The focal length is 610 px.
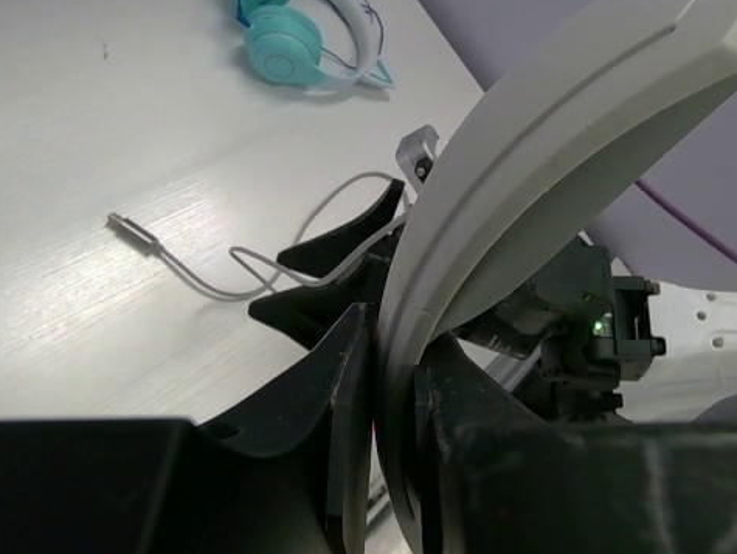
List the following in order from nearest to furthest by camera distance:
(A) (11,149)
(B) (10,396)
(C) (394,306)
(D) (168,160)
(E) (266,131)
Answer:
(C) (394,306)
(B) (10,396)
(A) (11,149)
(D) (168,160)
(E) (266,131)

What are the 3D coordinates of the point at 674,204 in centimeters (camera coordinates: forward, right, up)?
(76.4, 40.3, 9.6)

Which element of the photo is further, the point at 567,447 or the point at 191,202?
the point at 191,202

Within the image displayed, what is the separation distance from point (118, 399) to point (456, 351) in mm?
490

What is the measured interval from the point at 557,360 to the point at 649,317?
0.074 metres

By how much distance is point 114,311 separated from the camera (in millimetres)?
555

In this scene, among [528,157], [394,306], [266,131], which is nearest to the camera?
[528,157]

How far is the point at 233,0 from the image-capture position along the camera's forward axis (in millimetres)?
726

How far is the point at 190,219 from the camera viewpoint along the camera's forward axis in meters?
0.614

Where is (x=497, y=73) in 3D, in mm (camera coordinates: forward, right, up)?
(866, 189, 299)

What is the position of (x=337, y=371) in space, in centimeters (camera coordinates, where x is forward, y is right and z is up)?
(9.9, -0.5, -1.5)

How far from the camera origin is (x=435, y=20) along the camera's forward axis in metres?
0.891

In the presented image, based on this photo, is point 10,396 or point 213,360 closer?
point 10,396

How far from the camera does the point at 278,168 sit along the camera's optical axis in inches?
26.70

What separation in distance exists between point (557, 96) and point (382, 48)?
2.537 feet

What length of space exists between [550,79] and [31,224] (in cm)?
55.9

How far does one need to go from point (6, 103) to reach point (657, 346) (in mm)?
593

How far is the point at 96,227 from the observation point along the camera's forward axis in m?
0.572

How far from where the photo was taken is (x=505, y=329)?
40.6 centimetres

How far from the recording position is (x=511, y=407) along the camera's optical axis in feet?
0.275

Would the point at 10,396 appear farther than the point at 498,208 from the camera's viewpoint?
Yes

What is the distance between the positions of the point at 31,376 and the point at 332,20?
545mm

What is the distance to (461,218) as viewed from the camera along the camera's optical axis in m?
0.096
